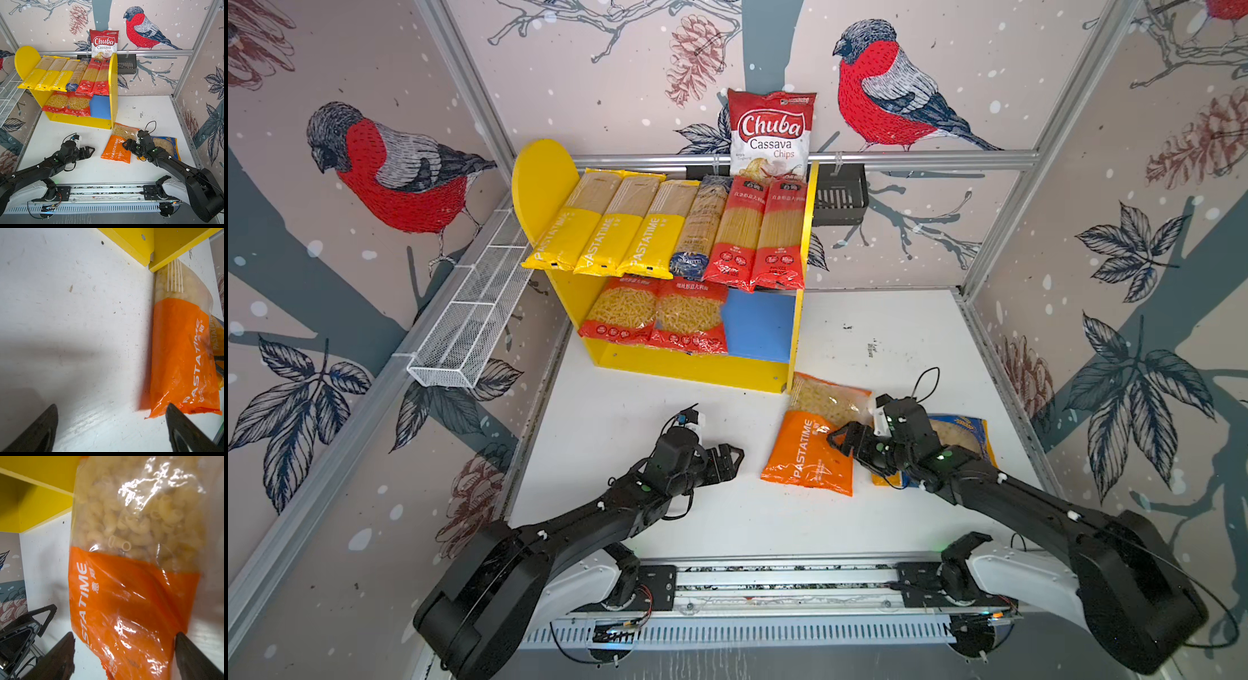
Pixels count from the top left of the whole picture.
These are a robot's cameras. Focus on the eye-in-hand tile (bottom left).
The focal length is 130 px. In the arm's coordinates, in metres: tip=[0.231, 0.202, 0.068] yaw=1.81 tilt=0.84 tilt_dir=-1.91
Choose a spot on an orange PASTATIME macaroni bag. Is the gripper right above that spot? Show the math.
Orange PASTATIME macaroni bag: pixel (121, 591)
Spot straight below the gripper: (135, 630)
Offset right in the picture ~ -0.013 m
Offset up in the picture ~ 0.029 m
Picture right, in the arm's axes = (cos(yaw), sin(yaw)) = (cos(1.81), sin(1.81)) = (-0.237, 0.972)
Picture up, in the arm's axes = (-sin(yaw), cos(yaw)) = (-0.972, -0.237)
Move = offset right * picture right + offset up * picture up = -0.013 * (-0.237, 0.972) + 0.029 * (-0.972, -0.237) = (-0.025, -0.020) m
New position = tip + move = (0.231, 0.202) + (-0.025, -0.020) = (0.206, 0.182) m
Length of the move = sqrt((-0.025)**2 + (-0.020)**2) = 0.032 m
Lined up (within 0.02 m)? 0.032 >= 0.02, so no
